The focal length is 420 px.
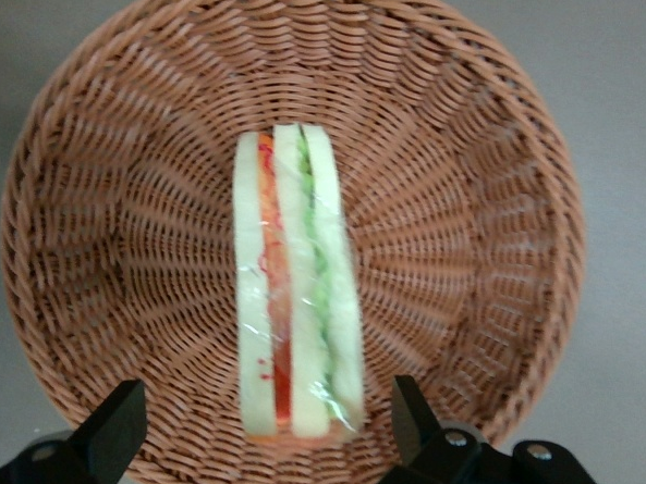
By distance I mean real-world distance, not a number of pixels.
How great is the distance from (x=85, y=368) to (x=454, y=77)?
249mm

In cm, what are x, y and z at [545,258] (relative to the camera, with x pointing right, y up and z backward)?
(11.4, -0.8, -21.4)

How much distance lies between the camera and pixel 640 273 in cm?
27.1

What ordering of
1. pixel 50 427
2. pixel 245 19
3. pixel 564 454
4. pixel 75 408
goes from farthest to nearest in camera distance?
pixel 50 427 > pixel 75 408 > pixel 245 19 > pixel 564 454

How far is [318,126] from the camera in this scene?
0.221m

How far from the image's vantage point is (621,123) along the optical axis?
0.836 ft

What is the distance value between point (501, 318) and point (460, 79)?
0.132m

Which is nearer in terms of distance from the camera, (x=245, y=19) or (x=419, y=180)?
(x=245, y=19)

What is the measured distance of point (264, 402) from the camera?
15.2 centimetres

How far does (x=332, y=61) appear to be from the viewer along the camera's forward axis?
9.00 inches

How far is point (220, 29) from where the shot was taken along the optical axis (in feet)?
0.671

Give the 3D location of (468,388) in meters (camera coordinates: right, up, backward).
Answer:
(0.085, -0.085, -0.243)

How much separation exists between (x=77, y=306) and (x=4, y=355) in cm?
8.7

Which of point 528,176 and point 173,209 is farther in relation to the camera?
point 173,209

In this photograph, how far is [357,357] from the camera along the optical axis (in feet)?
0.539

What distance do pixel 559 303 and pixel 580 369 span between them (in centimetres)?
10.8

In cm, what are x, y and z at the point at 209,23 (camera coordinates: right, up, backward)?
(-5.4, 10.4, -20.0)

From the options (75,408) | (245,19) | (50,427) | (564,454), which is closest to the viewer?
(564,454)

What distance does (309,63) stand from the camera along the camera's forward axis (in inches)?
9.12

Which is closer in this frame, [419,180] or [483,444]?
[483,444]

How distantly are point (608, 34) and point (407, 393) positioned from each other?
0.249m

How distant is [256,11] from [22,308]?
0.188 meters

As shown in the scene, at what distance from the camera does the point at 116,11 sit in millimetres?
241
